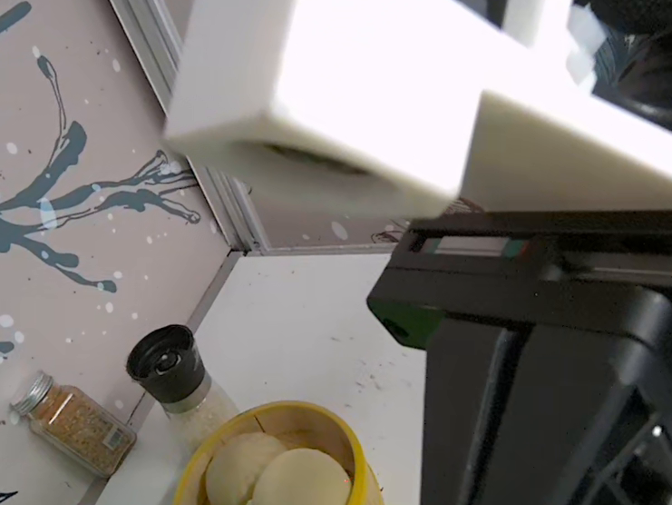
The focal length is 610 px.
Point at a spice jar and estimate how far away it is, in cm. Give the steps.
Position in the image: (62, 411)
Edges: (28, 390), (124, 458)
Size in the image = √((124 − 28)² + (458 − 390)²) = 118 px
Actual size ≈ 11.2 cm
Depth = focal length × actual size / size in the image = 610 × 11.2 / 118 = 57.9 cm
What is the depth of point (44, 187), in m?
0.643
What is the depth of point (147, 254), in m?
0.771
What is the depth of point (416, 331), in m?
0.147
